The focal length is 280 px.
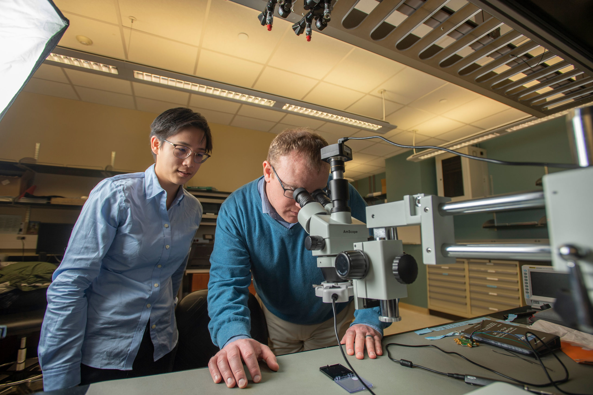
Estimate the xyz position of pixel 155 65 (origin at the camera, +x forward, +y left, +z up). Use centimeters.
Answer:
(310, 154, 145)

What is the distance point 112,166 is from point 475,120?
522 cm

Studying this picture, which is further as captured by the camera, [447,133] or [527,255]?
[447,133]

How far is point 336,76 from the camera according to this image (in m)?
3.18

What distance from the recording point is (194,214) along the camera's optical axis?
1.30 meters

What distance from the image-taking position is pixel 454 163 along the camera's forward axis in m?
4.75

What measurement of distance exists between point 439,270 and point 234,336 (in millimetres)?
4515

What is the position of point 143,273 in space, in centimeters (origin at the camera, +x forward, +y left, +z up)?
(106, 57, -29)

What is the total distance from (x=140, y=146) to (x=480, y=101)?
4658 mm

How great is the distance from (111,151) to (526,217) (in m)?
6.10

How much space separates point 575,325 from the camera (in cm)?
34

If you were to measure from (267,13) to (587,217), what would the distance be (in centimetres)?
139

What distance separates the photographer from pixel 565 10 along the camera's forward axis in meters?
0.64

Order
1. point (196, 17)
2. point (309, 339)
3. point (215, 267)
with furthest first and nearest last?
point (196, 17) > point (309, 339) > point (215, 267)

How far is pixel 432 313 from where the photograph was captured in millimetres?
4734

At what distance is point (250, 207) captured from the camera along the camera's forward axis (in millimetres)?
1166

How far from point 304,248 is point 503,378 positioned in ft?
2.30

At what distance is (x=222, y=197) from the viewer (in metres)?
3.88

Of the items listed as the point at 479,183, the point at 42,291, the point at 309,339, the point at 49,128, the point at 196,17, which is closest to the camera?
the point at 309,339

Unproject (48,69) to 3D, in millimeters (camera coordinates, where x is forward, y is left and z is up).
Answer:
(3150, 2753, 1422)

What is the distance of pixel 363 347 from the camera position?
0.82m

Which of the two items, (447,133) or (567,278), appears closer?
(567,278)

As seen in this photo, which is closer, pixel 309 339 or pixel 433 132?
pixel 309 339
